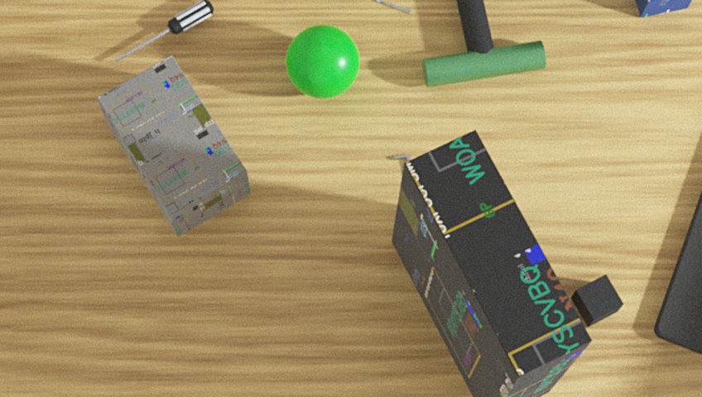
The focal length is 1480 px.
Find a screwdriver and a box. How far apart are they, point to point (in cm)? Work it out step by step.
Screwdriver: at (180, 23), depth ≈ 135.8 cm
Box: at (175, 145), depth ≈ 126.8 cm
Gap in the image plane ≈ 11.6 cm
Depth gap = 135.8 - 126.8 = 9.0 cm
Straight-line distance = sqrt(gap in the image plane^2 + depth gap^2) = sqrt(11.6^2 + 9.0^2) = 14.7 cm
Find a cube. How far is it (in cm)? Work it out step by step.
Position in the image: (597, 300)
Edges: (587, 284), (606, 317)
Apparent size = sqrt((606 - 587)^2 + (317 - 284)^2) = 38 px
Real size ≈ 3.3 cm
Distance = focal length * real size / apparent size = 1480 * 3.3 / 38 = 128.5 cm
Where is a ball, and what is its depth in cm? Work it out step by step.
Position in the image: (322, 61)
Edges: (296, 87), (348, 35)
Apparent size = sqrt((348 - 296)^2 + (87 - 35)^2) = 74 px
Real size ≈ 6.5 cm
Distance = focal length * real size / apparent size = 1480 * 6.5 / 74 = 130.0 cm
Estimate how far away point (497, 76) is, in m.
1.35
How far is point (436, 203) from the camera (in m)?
1.10
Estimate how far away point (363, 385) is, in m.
1.28
